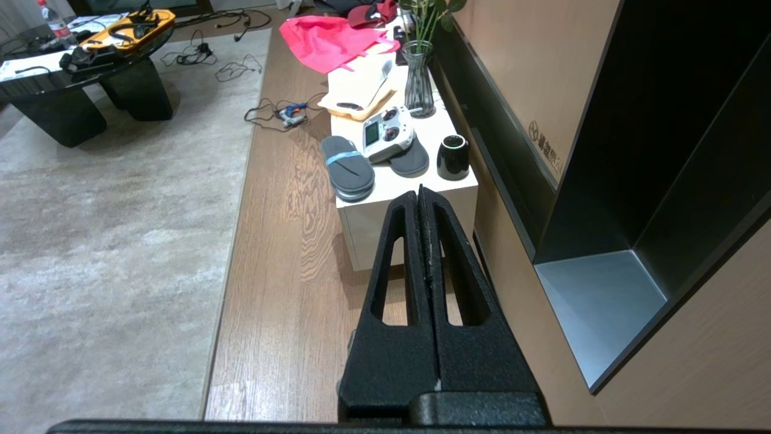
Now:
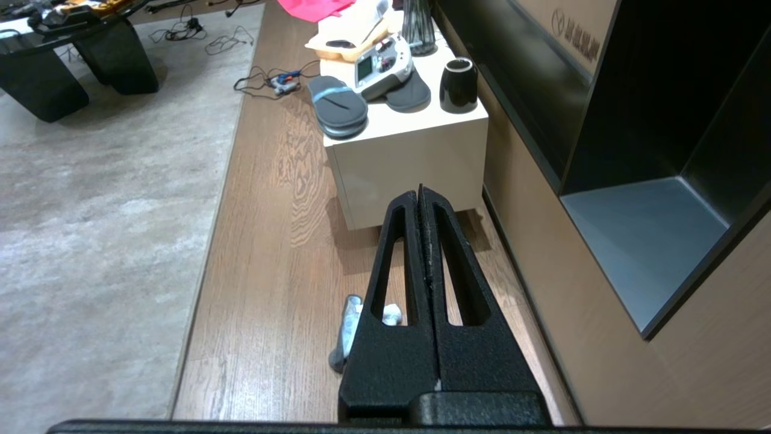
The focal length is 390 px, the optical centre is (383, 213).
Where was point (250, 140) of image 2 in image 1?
[261, 172]
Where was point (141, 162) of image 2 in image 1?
[159, 192]
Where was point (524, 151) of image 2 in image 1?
[508, 215]
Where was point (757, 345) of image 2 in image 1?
[658, 415]
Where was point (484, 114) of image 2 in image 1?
[474, 182]
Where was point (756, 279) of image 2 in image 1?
[658, 369]
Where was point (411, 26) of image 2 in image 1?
[413, 85]
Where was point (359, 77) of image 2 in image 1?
[366, 141]
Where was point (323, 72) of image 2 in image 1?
[333, 129]
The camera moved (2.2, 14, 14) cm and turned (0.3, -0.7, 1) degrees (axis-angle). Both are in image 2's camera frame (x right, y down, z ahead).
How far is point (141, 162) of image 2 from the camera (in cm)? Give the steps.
Match in image 1: (159, 192)
Lens distortion: small
Corrected for the turn = (159, 192) rotated by (-0.3, 0.7, -1) degrees = (165, 198)
Shift in y = 198 - 162 = 36 px
Pixels from centre = 198 - 213 = -15 px
Depth = (focal length * move down - pixels from centre * move ahead) / shift = (390 * 14 - (-15) * 14) / 36 = (5460 - (-210)) / 36 = 5670 / 36 = 157.5 cm
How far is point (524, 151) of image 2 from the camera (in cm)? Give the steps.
Match in image 1: (508, 215)
Lens distortion: small
Corrected for the turn = (508, 215) rotated by (-0.3, 0.7, -1) degrees = (513, 215)
Shift in y = 215 - 151 = 64 px
Pixels from centre = 215 - 213 = 2 px
Depth = (focal length * move down - pixels from centre * move ahead) / shift = (390 * 14 - 2 * 14) / 64 = (5460 - 28) / 64 = 5432 / 64 = 84.9 cm
